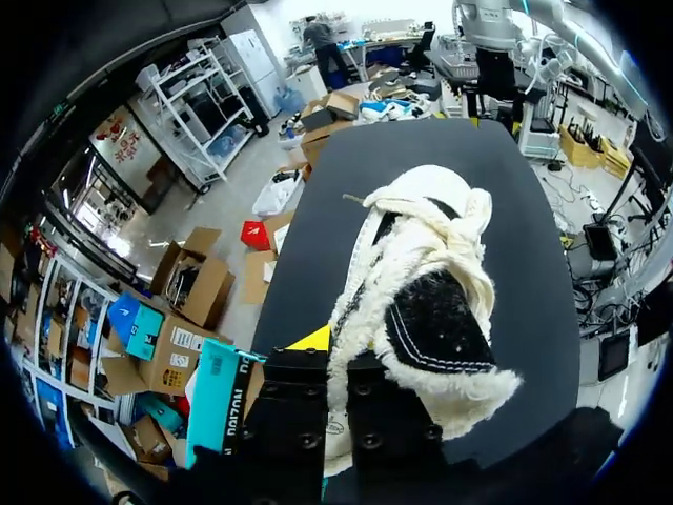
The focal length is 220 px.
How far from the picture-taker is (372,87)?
121.2 centimetres

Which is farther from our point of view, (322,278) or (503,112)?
(503,112)

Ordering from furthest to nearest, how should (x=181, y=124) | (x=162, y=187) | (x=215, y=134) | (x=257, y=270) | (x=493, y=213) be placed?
(x=162, y=187), (x=215, y=134), (x=181, y=124), (x=257, y=270), (x=493, y=213)

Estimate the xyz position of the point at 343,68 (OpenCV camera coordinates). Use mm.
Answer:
(88, -3321, 3174)

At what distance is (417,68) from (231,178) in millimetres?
3315

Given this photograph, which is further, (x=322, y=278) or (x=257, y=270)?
(x=257, y=270)

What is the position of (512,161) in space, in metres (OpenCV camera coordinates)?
(0.496, -0.244, 0.455)

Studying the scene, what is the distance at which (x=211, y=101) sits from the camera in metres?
2.136

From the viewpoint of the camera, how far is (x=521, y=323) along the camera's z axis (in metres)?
0.277

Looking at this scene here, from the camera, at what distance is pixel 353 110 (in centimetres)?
133.5

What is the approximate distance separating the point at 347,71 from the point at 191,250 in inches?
157.00

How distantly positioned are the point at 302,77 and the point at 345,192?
334.9 cm

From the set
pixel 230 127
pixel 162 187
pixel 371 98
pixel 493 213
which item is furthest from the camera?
pixel 162 187

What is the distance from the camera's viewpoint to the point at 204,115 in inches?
82.12

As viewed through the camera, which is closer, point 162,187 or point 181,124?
point 181,124

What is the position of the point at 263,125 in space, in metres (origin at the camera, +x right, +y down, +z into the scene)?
(-1.190, -1.919, 3.008)

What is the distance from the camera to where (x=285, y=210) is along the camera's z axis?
147.6cm

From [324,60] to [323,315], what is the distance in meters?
4.383

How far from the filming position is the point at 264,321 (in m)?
0.459

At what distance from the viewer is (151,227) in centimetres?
291.2

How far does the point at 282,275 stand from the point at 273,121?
3705mm

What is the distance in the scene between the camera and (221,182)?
2.644 metres

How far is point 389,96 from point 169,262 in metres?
2.027
